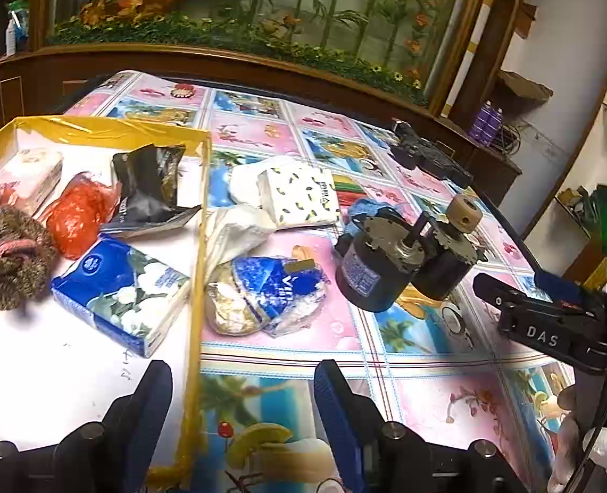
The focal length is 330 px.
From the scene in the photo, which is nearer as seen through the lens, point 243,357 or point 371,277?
point 243,357

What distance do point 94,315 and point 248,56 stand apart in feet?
4.175

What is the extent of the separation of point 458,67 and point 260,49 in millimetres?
922

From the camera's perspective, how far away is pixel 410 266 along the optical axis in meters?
0.233

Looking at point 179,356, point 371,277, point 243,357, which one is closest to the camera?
point 179,356

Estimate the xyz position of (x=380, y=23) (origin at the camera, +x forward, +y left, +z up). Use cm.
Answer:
(119.4, -39.1, 99.4)

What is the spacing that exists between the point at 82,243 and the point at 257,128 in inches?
14.05

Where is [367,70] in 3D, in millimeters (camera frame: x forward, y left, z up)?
(1309, -317, 784)

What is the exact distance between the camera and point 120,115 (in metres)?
0.390

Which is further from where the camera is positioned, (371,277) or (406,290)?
(406,290)

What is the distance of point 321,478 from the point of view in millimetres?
149

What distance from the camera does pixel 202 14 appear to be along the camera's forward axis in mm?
1035

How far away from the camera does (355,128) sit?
0.649 meters

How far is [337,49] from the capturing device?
49.17 inches

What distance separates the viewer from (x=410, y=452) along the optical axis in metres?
0.064

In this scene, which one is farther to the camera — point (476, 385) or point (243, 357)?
point (476, 385)

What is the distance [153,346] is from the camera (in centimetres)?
16.2

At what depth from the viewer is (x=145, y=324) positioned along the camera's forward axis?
0.155 m

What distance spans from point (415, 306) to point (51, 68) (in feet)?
4.912

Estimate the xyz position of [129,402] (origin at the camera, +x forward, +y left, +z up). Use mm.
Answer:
(74, 47, -43)

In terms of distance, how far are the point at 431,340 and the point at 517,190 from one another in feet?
5.641

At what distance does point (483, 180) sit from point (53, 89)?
205.0cm

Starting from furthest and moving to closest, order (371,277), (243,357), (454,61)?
(454,61) → (371,277) → (243,357)
